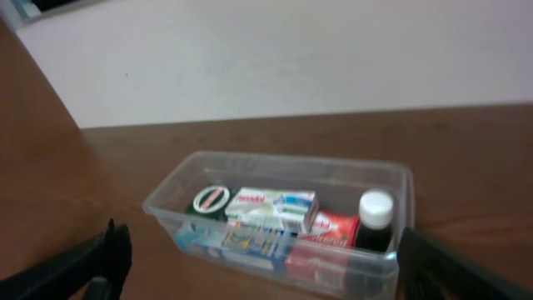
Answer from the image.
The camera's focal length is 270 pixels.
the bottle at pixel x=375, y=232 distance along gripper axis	13.4 centimetres
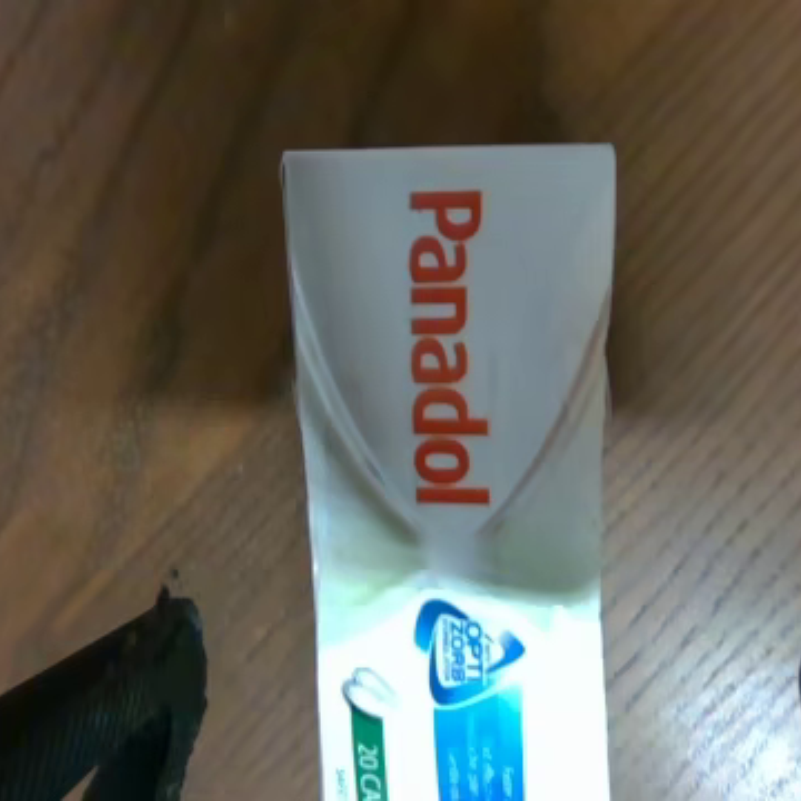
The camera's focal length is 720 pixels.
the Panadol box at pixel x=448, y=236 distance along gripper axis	3.5 centimetres
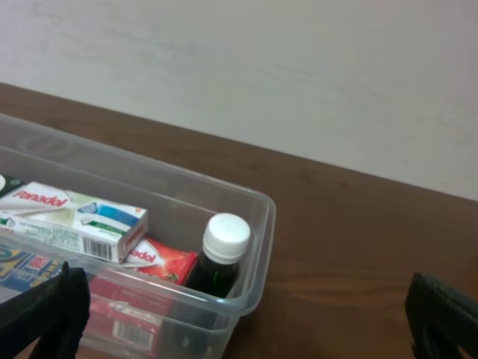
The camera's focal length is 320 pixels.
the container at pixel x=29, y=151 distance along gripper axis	21.7 centimetres
